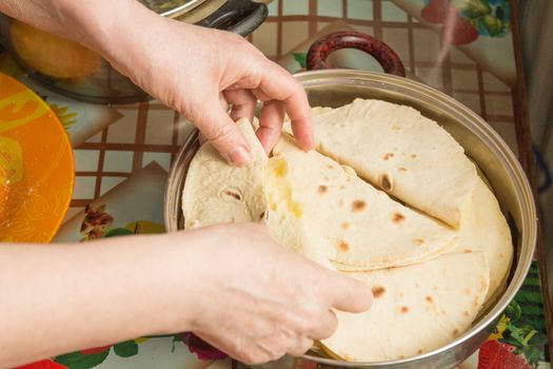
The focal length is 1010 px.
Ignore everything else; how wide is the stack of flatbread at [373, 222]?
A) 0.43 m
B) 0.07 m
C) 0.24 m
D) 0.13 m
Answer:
C) 0.24 m
